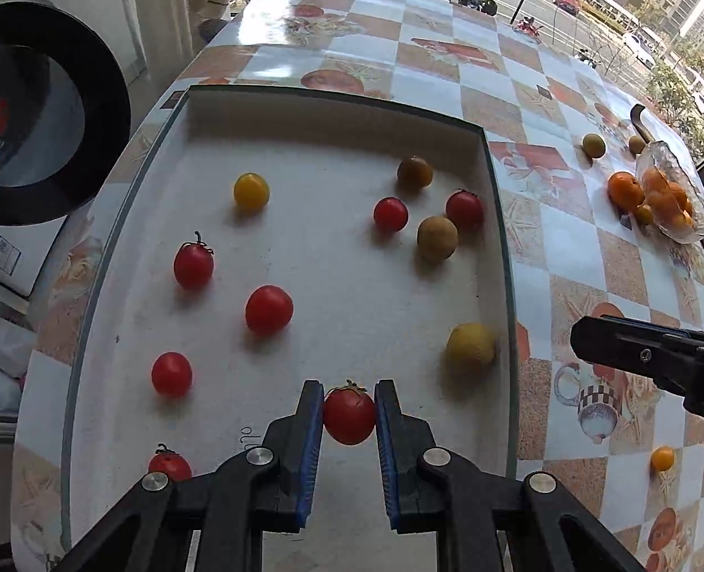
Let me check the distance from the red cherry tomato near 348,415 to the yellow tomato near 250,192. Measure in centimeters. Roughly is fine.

About 13 centimetres.

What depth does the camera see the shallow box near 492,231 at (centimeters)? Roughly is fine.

About 19 centimetres.

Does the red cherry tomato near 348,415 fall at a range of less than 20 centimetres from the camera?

Yes.

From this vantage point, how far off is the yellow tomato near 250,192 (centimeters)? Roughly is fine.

About 18 centimetres.

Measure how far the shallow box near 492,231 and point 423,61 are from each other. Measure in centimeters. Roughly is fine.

About 22 centimetres.

